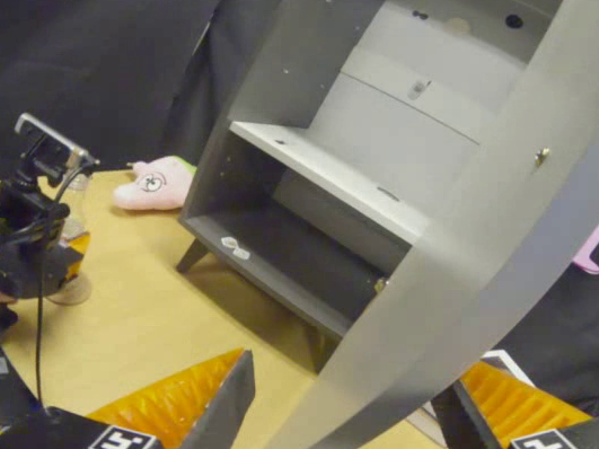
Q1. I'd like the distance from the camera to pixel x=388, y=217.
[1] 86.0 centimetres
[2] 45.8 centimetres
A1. 2

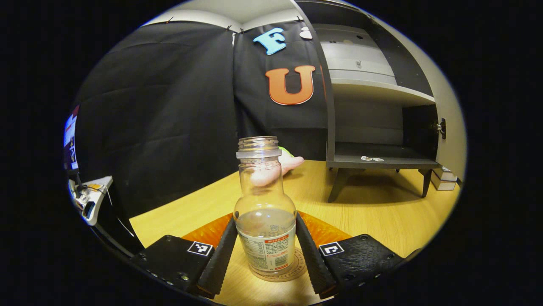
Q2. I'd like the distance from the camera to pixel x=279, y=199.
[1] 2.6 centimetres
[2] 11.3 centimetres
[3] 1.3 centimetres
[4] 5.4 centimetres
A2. 2

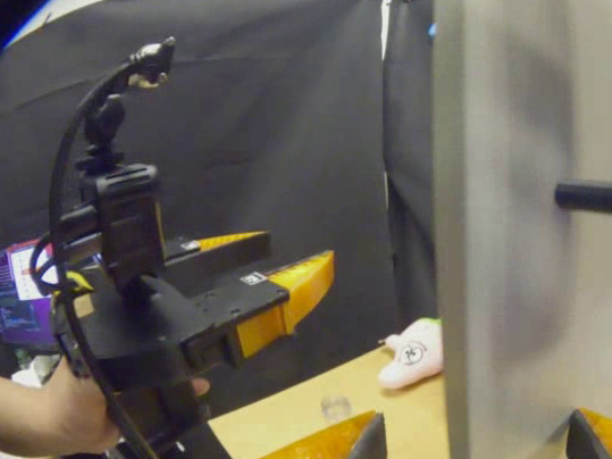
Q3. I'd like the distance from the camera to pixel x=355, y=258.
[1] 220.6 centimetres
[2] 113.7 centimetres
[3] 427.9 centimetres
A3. 2

